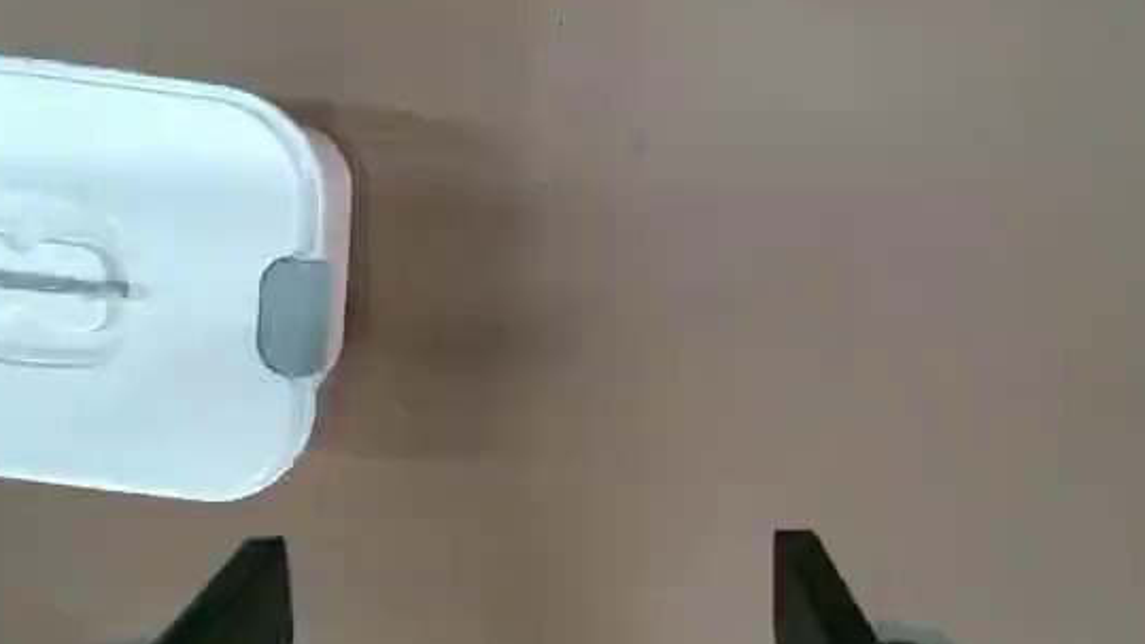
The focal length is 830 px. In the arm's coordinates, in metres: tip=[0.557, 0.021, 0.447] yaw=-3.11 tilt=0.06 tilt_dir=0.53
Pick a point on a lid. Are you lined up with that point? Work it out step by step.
Lid: pixel (83, 281)
Where the gripper would land: (604, 240)
Error right in the picture ≈ -0.286 m
Error up in the picture ≈ -0.002 m
Picture right, in the arm's axes = (cos(yaw), sin(yaw)) = (cos(-3.11), sin(-3.11)) = (-1.000, -0.032)
Picture up, in the arm's axes = (-sin(yaw), cos(yaw)) = (0.032, -1.000)
Move = error right × picture right + error up × picture up = -0.286 × (-1.000, -0.032) + (-0.002) × (0.032, -1.000) = (0.286, 0.011) m
Goal = tip + move = (0.557, 0.021) + (0.286, 0.011) = (0.843, 0.032) m
Distance to move = √(0.286² + 0.011²) = 0.286 m
Lined up (within 0.02 m)? 0.286 ≥ 0.02, so no
